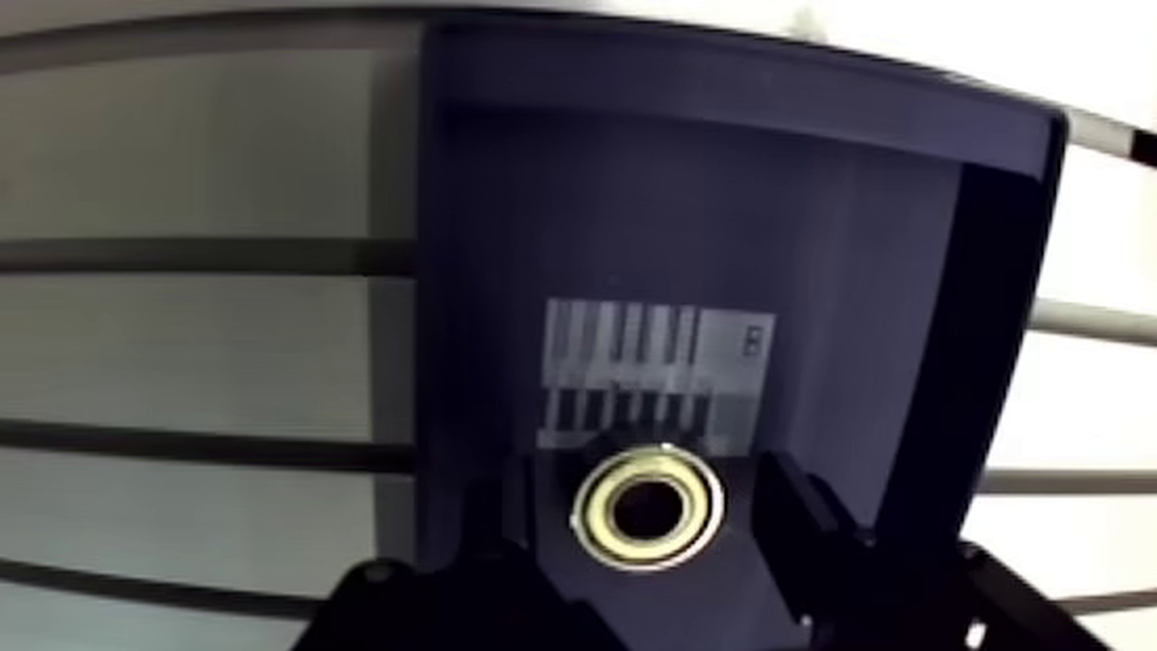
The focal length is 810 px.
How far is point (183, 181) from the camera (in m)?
0.162
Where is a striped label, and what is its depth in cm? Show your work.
Pixel: (649, 362)
Endpoints: (543, 373), (763, 384)
Size in the image = sqrt((763 - 543)^2 + (384 - 373)^2) = 220 px
Actual size ≈ 5.0 cm
Distance = focal length * actual size / size in the image = 810 * 5.0 / 220 = 18.4 cm
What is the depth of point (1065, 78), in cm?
14.7
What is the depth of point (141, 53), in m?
0.154
